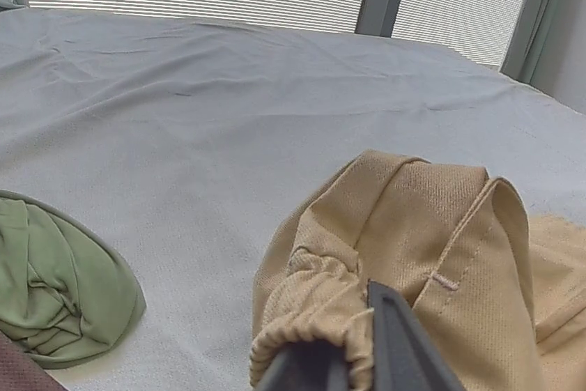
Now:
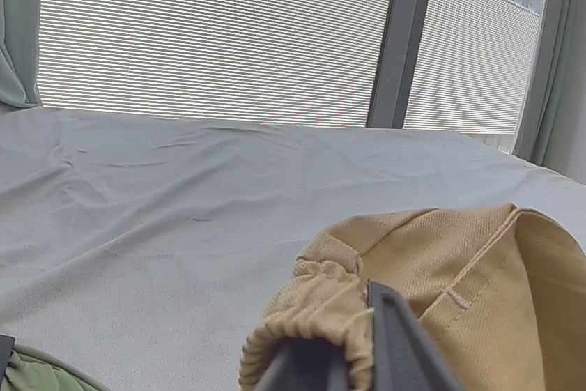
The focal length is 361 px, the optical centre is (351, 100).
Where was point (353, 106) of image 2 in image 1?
[342, 17]
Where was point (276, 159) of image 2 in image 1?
[261, 56]
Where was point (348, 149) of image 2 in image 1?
[333, 49]
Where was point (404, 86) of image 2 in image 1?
[393, 0]
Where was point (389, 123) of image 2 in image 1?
[376, 31]
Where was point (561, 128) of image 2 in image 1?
[550, 53]
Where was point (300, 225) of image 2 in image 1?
[279, 106]
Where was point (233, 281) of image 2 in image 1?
[209, 143]
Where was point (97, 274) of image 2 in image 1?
[77, 135]
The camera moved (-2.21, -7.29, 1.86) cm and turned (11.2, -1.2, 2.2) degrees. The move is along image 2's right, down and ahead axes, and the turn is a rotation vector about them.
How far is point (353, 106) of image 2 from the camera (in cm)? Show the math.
Same point in image 1: (342, 17)
Lens distortion: small
With the camera's turn undone = (342, 17) rotated by (-11.2, 1.2, -2.2) degrees = (348, 89)
Parallax in y = 89 - 106 = -17 px
Pixels from centre = 89 - 100 = -11 px
Depth = (focal length × move down - pixels from centre × move ahead) / parallax = (361 × (-7.29) - (-11) × 1.86) / (-17) = (-2631.69 - (-20.46)) / (-17) = -2611.23 / (-17) = 153.6 cm
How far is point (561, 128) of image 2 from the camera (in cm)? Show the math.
Same point in image 1: (550, 53)
Lens distortion: too large to triangulate
Depth ≈ 192.7 cm
